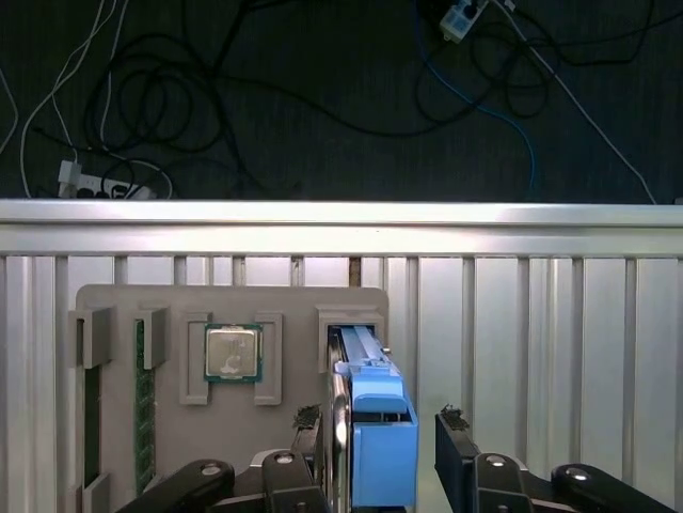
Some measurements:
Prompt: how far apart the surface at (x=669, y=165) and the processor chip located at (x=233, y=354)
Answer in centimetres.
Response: I'd say 136.2 centimetres.

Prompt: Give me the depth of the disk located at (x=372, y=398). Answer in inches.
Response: I'd say 5.3 inches.

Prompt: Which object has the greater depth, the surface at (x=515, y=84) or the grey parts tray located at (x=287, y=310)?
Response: The surface at (x=515, y=84), by depth.

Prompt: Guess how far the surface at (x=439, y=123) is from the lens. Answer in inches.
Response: Estimated at 44.0 inches.

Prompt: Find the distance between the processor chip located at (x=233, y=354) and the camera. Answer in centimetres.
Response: 26.6 centimetres or so.

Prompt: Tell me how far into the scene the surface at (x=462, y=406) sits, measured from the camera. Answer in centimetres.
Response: It's 29.5 centimetres away.

